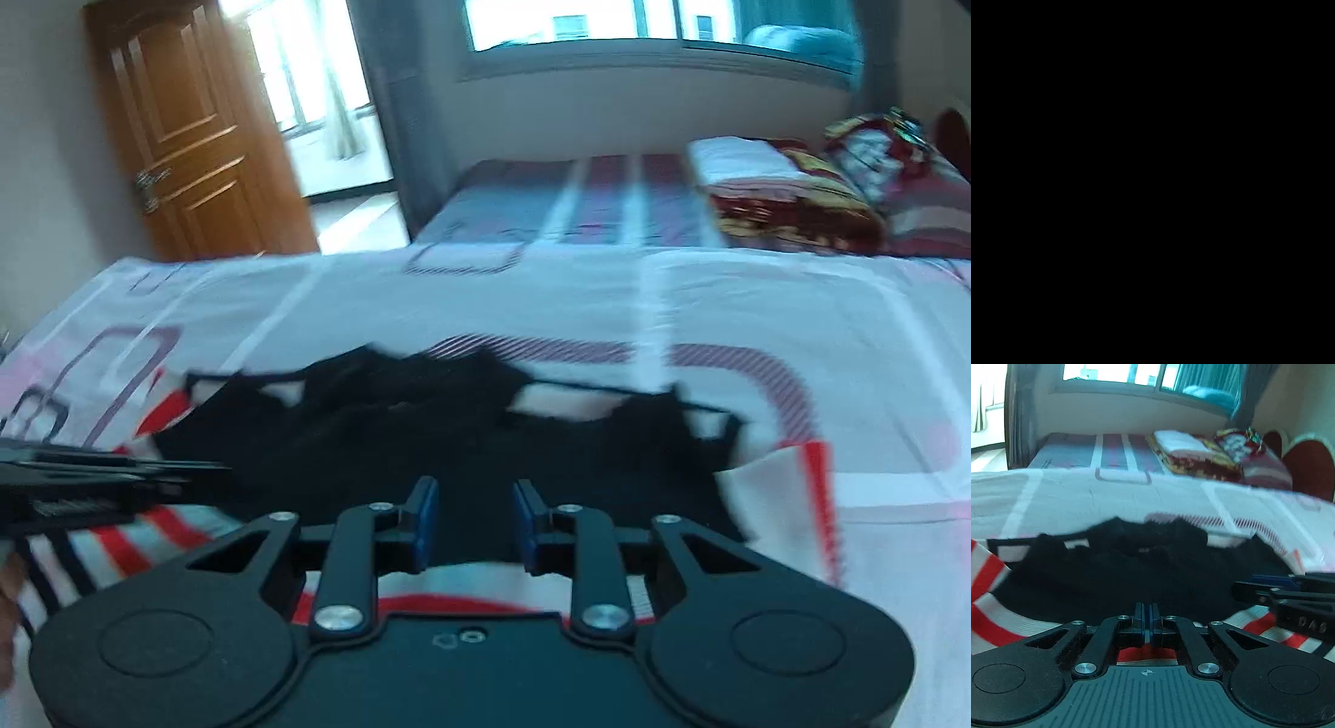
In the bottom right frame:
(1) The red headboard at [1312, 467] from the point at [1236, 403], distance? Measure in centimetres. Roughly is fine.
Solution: 94 centimetres or so.
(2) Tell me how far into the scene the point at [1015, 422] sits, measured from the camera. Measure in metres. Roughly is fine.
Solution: I'd estimate 1.13 metres.
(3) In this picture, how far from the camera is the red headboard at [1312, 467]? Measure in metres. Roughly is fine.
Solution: Depth: 1.26 metres.
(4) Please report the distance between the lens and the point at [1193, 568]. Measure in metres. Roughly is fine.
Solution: Roughly 0.22 metres from the viewpoint.
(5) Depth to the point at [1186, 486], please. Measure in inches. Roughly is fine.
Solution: Depth: 15 inches.
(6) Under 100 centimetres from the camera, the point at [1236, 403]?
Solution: nope
